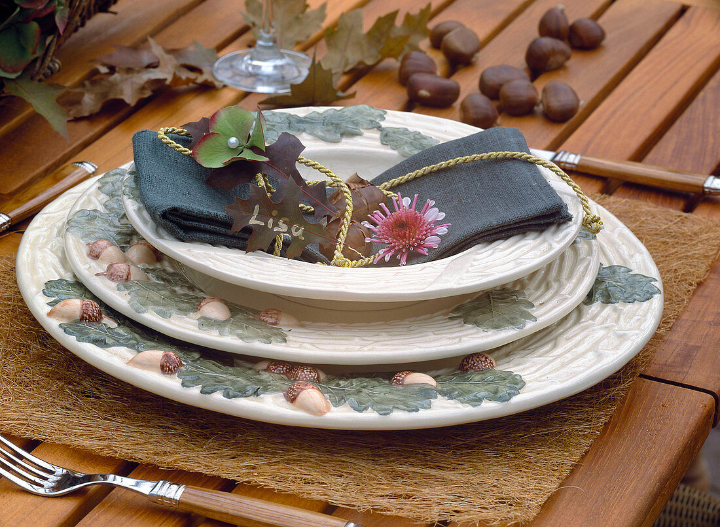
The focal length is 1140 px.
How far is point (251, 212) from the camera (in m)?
0.53
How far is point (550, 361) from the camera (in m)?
0.52
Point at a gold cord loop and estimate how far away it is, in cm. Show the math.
Pixel: (334, 180)
Edges: (158, 134), (586, 199)
Apparent span = √((586 - 158)² + (199 - 134)²) = 433 px
Real span ≈ 22.1 cm
Distance = focal length · real span / apparent span = 1140 · 22.1 / 433 = 58.2 cm
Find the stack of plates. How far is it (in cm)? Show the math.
Pixel: (346, 306)
Edges: (22, 289), (657, 319)
Apparent span = √((657 - 22)² + (319 - 289)²) = 636 px
Real span ≈ 29.1 cm
Distance = focal length · real span / apparent span = 1140 · 29.1 / 636 = 52.2 cm
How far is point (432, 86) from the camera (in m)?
0.81
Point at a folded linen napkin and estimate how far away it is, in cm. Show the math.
Pixel: (453, 193)
Edges: (139, 193), (564, 203)
Apparent span = √((564 - 139)² + (203 - 193)²) = 425 px
Real span ≈ 21.0 cm
Distance = focal length · real span / apparent span = 1140 · 21.0 / 425 = 56.3 cm
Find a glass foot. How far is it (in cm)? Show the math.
Pixel: (262, 70)
Edges: (213, 71), (309, 67)
Apparent span = √((309 - 213)² + (71 - 67)²) = 96 px
Real span ≈ 7.2 cm
Distance = focal length · real span / apparent span = 1140 · 7.2 / 96 = 85.5 cm
